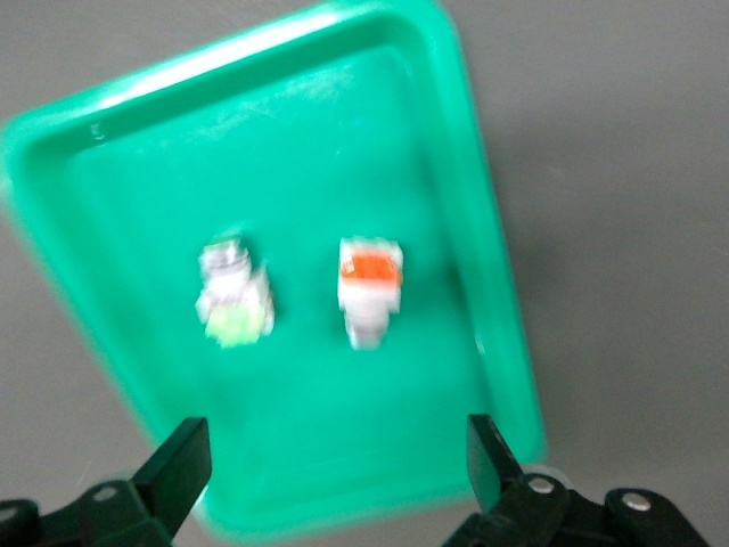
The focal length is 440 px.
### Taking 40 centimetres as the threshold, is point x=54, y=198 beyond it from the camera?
No

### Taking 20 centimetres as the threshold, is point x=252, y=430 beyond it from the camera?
Yes

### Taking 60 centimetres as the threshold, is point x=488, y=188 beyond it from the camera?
No

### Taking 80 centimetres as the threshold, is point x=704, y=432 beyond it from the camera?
No

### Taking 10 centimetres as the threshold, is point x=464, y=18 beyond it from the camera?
Yes

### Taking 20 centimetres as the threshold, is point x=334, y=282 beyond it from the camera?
Yes

